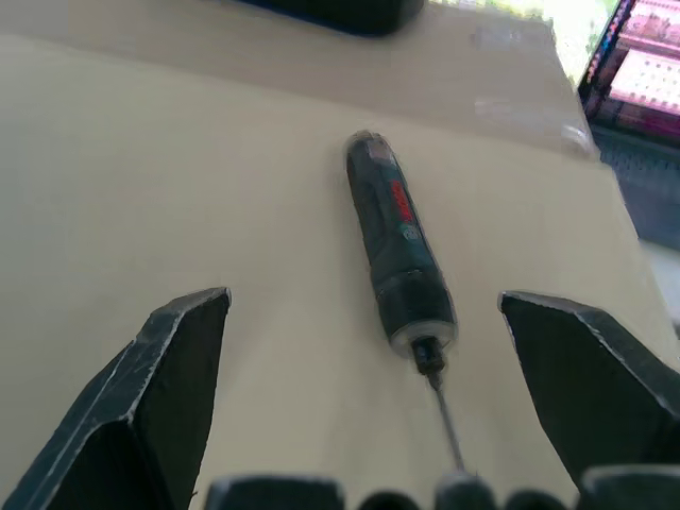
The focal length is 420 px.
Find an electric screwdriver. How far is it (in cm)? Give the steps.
Pixel: (394, 251)
Endpoints: (378, 309), (449, 291)
Apparent size = √((449 - 378)² + (309 - 291)²) = 73 px
Physical size ≈ 3.6 cm
Distance = focal length × physical size / apparent size = 420 × 3.6 / 73 = 20.7 cm
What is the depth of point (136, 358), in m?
0.066
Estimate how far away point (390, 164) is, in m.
0.262
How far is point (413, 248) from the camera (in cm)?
21.2
